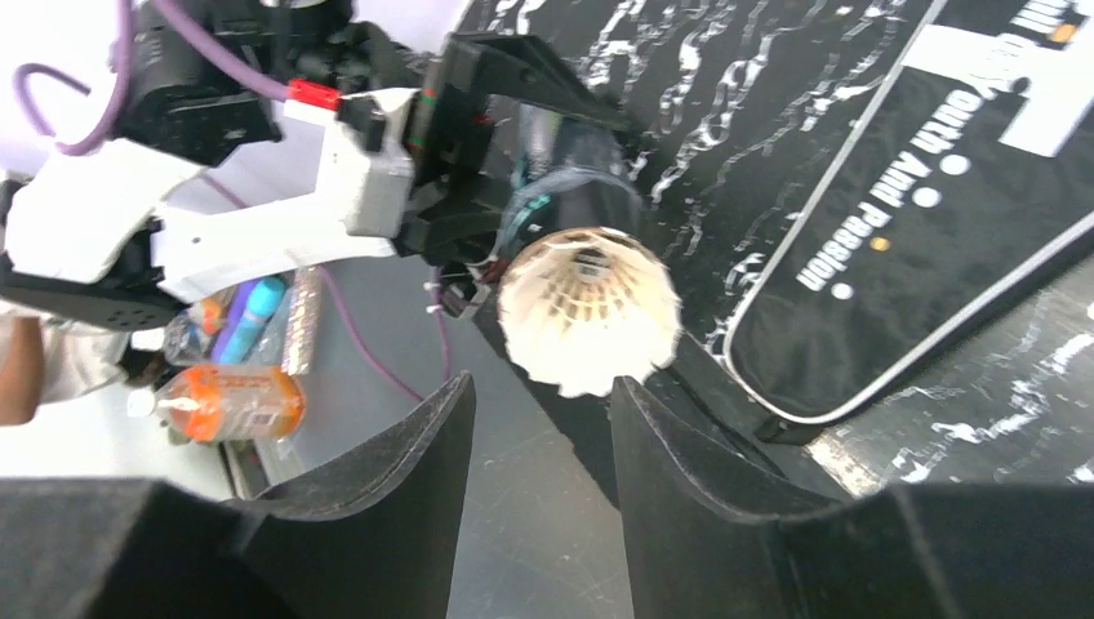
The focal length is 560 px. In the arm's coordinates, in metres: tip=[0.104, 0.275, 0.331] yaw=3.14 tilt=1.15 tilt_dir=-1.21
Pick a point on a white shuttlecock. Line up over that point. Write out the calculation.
White shuttlecock: at (586, 297)
Going straight down, the gripper lands at: (817, 400)
Gap right in the image ≈ -0.026 m
Gap up in the image ≈ 0.038 m
Image right, in the arm's axes = (cos(yaw), sin(yaw)) = (cos(3.14), sin(3.14)) = (-1.000, 0.002)
Image up, in the arm's axes = (-sin(yaw), cos(yaw)) = (-0.002, -1.000)
Move = gap right * image right + gap up * image up = -0.026 * (-1.000, 0.002) + 0.038 * (-0.002, -1.000) = (0.026, -0.038) m
Goal = tip + move = (0.104, 0.275) + (0.026, -0.038) = (0.130, 0.237) m
Distance to move = sqrt(0.026^2 + (-0.038)^2) = 0.046 m
Already lined up (within 0.02 m)? 0.046 >= 0.02, so no
